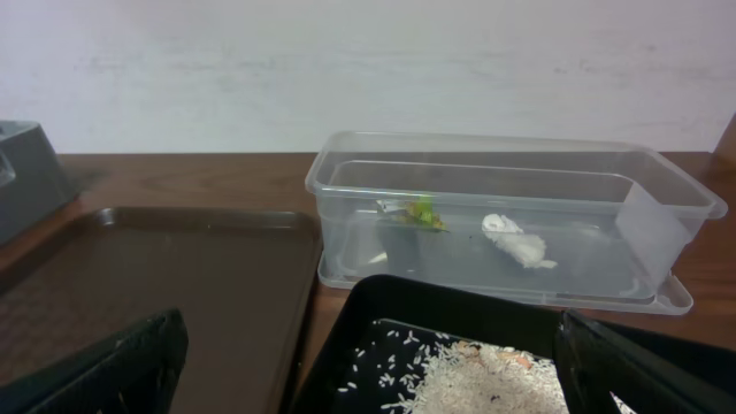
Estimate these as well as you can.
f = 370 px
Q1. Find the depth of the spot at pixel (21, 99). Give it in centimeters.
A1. I'd say 58.7 cm.

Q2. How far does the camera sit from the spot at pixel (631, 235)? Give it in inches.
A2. Around 11.6 in.

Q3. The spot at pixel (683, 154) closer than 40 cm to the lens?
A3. no

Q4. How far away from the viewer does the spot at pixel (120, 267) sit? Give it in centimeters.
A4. Depth: 37.0 cm.

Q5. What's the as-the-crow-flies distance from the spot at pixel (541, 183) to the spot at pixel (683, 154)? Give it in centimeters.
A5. Somewhere around 38.6 cm.

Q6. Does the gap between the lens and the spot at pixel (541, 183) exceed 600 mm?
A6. no

